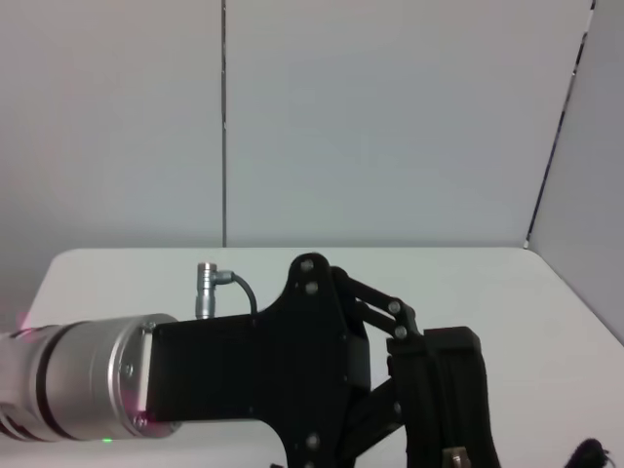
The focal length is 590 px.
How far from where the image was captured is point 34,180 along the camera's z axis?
0.674m

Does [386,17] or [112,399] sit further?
[386,17]

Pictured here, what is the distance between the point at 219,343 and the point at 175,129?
0.478 m

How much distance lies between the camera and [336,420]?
20.1cm

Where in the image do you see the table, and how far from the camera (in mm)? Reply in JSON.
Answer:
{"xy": [448, 288], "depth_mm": 670}

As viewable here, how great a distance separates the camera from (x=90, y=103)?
639 millimetres

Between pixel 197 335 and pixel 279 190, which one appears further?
pixel 279 190

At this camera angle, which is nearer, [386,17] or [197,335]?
[197,335]

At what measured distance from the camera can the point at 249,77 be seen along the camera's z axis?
0.645 meters

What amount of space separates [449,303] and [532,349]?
9.7 cm

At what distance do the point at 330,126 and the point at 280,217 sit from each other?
0.131 metres

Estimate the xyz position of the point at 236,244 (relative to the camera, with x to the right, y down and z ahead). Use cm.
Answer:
(-10.4, 1.1, 74.4)

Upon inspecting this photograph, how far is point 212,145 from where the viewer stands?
0.678 meters

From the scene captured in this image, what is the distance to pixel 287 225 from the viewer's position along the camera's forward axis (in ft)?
2.430

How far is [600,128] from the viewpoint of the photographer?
64.9 cm

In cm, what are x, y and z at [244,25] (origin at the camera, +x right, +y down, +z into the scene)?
(-7.7, -21.9, 61.8)

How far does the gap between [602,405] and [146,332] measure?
438mm

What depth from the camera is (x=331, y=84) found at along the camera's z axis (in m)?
0.659
